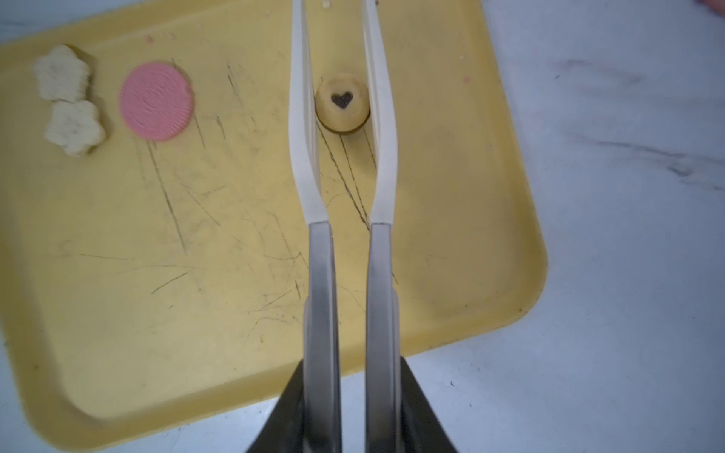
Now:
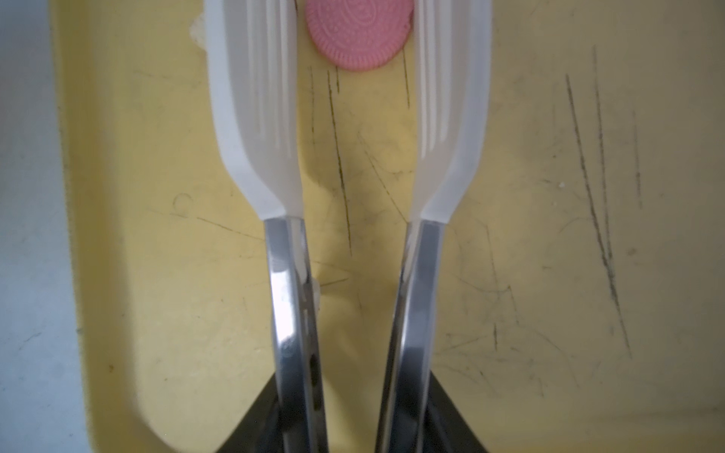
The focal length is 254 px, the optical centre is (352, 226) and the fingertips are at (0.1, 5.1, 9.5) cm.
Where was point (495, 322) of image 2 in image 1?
[295, 279]
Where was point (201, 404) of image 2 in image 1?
[107, 380]
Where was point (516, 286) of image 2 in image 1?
[304, 251]
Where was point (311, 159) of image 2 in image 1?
[146, 197]
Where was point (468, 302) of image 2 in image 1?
[273, 270]
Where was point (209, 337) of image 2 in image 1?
[103, 333]
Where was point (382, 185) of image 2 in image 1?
[198, 204]
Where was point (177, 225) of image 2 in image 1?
[65, 262]
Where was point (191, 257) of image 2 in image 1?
[80, 281]
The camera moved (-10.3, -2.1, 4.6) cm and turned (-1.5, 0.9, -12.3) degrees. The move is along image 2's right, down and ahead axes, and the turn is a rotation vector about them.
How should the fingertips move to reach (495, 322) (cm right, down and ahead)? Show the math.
Match in image 1: (295, 279)
Lens distortion: small
Without the rotation = (295, 279) rotated by (1.5, -0.9, 12.3) degrees = (282, 259)
Parallax in x = 282 − 495 = -213 px
Pixels from centre = 282 − 352 = -70 px
Depth = (focal length × move right − pixels from centre × move ahead) ÷ parallax = (254 × (-10.3) − (-70) × 4.6) ÷ (-213) = (-2616.2 − (-322)) ÷ (-213) = -2294.2 ÷ (-213) = 10.8 cm
Right of the camera ≈ 6.1 cm
Down from the camera ≈ 3.8 cm
From the fingertips = (right, down, depth) − fingertips = (6.1, 3.8, 10.8) − (0.1, 5.1, 9.5) = (6.0, -1.3, 1.3) cm
Between the fingers? no
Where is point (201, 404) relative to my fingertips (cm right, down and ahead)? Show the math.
Match in image 1: (107, 380)
Lens distortion: small
Without the rotation = (107, 380) rotated by (1.5, -0.9, 12.3) degrees = (76, 318)
Parallax in x = 76 − 201 = -125 px
Pixels from centre = 76 − 352 = -276 px
Depth = (focal length × move right − pixels from centre × move ahead) ÷ parallax = (254 × (-10.3) − (-276) × 4.6) ÷ (-125) = (-2616.2 − (-1269.6)) ÷ (-125) = -1346.6 ÷ (-125) = 10.8 cm
Right of the camera ≈ -6.4 cm
Down from the camera ≈ 7.1 cm
From the fingertips = (right, down, depth) − fingertips = (-6.4, 7.1, 10.8) − (0.1, 5.1, 9.5) = (-6.5, 2.0, 1.3) cm
Between the fingers? no
